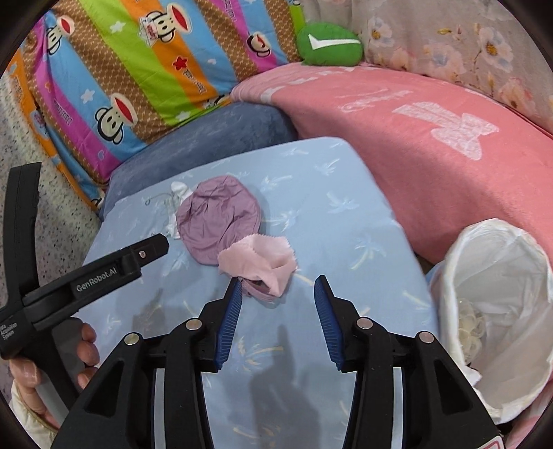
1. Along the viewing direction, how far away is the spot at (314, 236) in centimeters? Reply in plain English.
The estimated depth of the spot at (314, 236) from the camera is 26.2cm.
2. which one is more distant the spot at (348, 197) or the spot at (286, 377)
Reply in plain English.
Depth comparison of the spot at (348, 197) and the spot at (286, 377): the farther is the spot at (348, 197).
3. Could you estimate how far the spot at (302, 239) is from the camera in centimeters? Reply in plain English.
The range from the camera to the spot at (302, 239) is 26.2cm.
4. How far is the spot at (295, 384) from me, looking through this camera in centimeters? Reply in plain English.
Along the camera's viewing axis, the spot at (295, 384) is 15.8cm out.
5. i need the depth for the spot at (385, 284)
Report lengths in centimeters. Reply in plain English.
The camera is separated from the spot at (385, 284) by 19.9cm.
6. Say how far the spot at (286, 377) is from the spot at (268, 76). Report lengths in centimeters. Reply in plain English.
The spot at (268, 76) lies at a distance from the spot at (286, 377) of about 106.3cm.
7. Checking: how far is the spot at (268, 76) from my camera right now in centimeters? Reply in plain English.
In this image, the depth of the spot at (268, 76) is roughly 79.8cm.
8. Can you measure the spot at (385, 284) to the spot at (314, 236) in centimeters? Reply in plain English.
The straight-line distance between the spot at (385, 284) and the spot at (314, 236) is 10.5cm.
